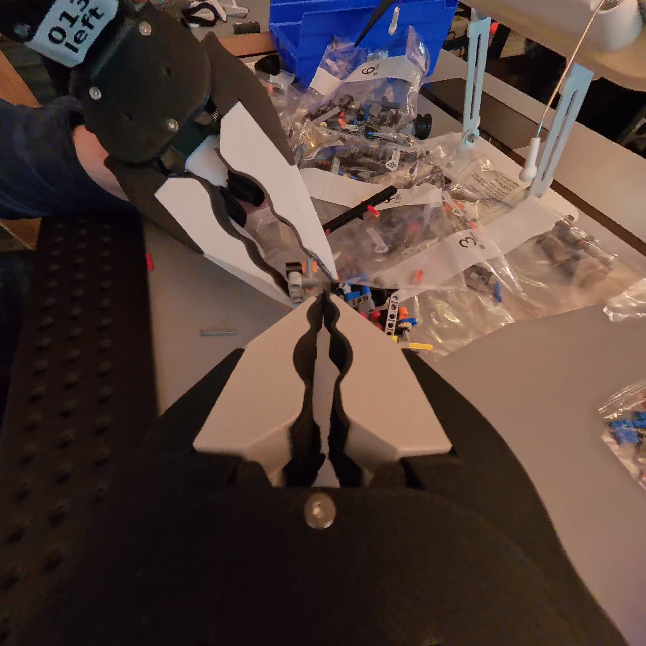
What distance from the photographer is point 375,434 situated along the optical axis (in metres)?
0.067

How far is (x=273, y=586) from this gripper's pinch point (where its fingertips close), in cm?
12.5

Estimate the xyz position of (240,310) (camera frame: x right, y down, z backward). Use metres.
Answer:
(-0.079, -0.012, -0.259)

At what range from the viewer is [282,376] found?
8.3cm

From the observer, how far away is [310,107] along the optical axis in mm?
436

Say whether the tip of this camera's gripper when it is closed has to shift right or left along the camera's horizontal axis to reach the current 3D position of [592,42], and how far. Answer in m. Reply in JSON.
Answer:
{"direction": "right", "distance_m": 0.170}

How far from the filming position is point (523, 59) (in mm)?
1787

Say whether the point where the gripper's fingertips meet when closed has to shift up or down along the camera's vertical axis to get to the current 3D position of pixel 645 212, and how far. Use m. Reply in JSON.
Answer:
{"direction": "up", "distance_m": 0.121}

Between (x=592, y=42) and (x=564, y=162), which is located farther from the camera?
(x=564, y=162)

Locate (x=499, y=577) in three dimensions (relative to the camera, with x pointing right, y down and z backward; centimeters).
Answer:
(2.7, 3.9, -4.2)

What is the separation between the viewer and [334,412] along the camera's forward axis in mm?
76

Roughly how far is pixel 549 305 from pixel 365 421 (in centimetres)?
27.8

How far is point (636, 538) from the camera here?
16.9 cm

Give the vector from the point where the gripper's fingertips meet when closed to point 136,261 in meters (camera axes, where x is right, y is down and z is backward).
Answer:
(-0.189, -0.047, -0.122)

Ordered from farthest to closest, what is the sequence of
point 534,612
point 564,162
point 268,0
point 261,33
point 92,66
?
1. point 268,0
2. point 261,33
3. point 564,162
4. point 92,66
5. point 534,612

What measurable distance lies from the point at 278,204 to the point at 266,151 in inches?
1.06

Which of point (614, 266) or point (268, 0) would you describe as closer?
point (614, 266)

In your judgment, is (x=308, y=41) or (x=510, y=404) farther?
(x=308, y=41)

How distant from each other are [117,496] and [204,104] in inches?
6.65

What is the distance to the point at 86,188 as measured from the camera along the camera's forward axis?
0.845 ft

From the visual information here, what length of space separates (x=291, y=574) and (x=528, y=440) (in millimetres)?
226

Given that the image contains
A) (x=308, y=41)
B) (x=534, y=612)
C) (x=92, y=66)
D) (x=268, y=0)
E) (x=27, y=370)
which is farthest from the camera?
(x=268, y=0)

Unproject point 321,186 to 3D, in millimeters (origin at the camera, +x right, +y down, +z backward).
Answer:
(-1, -158, -315)

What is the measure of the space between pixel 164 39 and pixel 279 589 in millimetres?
212

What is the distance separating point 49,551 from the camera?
15.1cm

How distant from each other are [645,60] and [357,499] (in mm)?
278

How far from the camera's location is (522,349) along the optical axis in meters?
0.237
